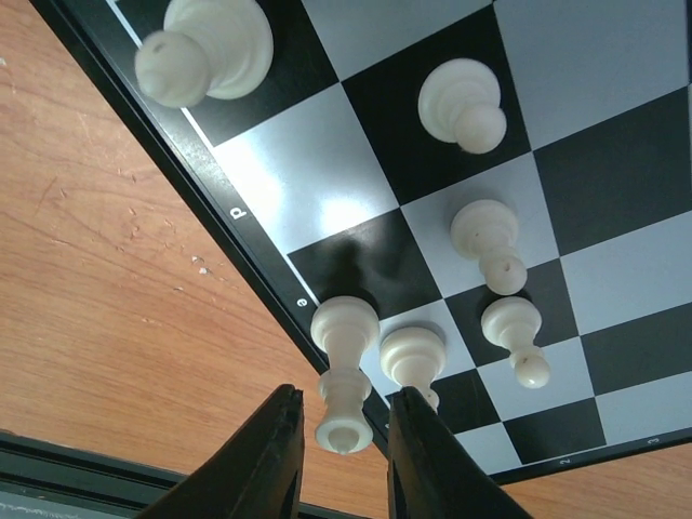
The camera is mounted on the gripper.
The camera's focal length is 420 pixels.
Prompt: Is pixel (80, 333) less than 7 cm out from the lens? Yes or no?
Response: no

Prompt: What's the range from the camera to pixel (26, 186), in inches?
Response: about 4.6 in

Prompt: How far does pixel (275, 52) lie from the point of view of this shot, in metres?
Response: about 0.082 m

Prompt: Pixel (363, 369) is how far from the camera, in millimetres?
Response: about 134 mm

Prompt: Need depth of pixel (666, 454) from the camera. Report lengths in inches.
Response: about 7.4 in

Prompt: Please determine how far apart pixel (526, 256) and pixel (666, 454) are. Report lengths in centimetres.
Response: about 15.3 cm

